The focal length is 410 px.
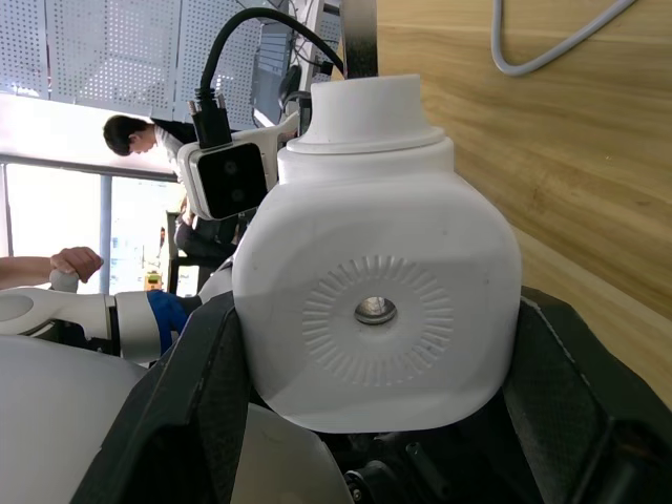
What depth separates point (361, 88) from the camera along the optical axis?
75 millimetres

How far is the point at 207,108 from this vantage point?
251 millimetres

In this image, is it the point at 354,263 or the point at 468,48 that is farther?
the point at 468,48

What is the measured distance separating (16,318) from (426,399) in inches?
13.29

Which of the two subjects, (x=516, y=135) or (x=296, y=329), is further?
(x=516, y=135)

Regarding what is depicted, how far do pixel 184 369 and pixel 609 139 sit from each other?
0.307 metres

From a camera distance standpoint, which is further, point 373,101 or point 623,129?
point 623,129

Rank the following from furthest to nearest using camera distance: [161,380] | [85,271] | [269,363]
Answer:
[85,271]
[269,363]
[161,380]

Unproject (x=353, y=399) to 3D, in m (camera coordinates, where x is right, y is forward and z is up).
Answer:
(0.004, 0.090, -0.033)

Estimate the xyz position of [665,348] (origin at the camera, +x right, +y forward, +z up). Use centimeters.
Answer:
(19.5, 24.0, -5.8)

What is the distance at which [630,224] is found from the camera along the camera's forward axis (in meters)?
0.259

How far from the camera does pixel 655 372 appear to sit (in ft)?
0.798

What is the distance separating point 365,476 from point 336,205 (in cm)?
35.1

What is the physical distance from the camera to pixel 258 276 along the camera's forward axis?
0.257ft

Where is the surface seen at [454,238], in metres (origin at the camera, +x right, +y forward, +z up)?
(0.022, 0.076, 0.002)

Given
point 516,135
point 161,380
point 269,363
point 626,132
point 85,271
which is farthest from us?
point 85,271

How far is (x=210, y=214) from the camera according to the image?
0.271 metres

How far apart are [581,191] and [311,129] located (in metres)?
0.273

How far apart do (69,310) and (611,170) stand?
0.417 metres

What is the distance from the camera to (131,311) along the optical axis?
0.357 meters

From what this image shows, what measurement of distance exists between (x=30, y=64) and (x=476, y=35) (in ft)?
4.899

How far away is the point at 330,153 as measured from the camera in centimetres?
7.8

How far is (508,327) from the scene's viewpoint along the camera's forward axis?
0.271 feet
